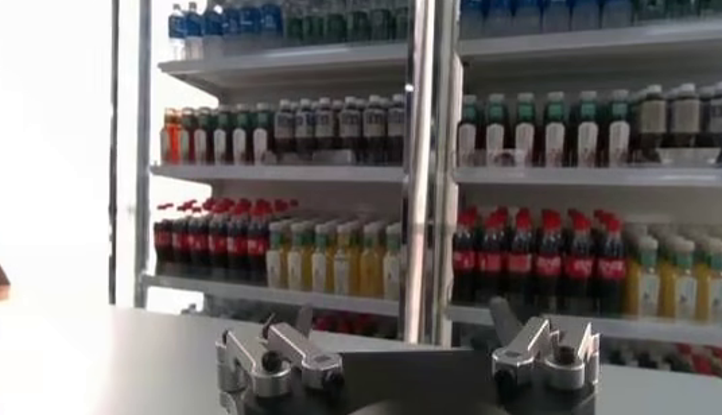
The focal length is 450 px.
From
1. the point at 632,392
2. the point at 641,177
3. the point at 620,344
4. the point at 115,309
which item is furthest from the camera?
the point at 620,344

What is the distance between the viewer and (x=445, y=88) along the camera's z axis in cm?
110.7

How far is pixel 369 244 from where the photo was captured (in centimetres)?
123.8

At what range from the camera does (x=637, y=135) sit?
1.025 m

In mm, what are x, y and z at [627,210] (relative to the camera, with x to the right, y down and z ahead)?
(808, 10, 1295)

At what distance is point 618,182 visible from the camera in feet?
3.287

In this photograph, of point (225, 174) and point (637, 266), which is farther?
point (225, 174)

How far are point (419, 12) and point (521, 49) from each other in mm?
276

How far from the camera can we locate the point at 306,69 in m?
1.391

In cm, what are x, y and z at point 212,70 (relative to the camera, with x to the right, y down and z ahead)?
(-47.0, -43.4, 146.1)

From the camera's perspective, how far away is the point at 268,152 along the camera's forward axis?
4.516ft

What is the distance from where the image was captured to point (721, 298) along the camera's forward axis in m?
0.925

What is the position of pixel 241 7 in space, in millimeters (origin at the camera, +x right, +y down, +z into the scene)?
(-371, -627, 1436)

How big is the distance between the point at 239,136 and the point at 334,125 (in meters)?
0.311

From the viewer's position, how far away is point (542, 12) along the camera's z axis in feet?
3.744

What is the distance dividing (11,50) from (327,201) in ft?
7.480

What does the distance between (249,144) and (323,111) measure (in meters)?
0.267

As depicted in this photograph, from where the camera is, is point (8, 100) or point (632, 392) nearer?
point (632, 392)

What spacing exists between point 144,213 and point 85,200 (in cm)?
48.1

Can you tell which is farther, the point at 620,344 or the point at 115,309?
the point at 620,344

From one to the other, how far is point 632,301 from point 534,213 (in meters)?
0.441

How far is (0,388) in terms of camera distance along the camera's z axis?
0.522 metres

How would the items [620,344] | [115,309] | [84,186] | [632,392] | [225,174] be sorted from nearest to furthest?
[632,392]
[115,309]
[620,344]
[225,174]
[84,186]
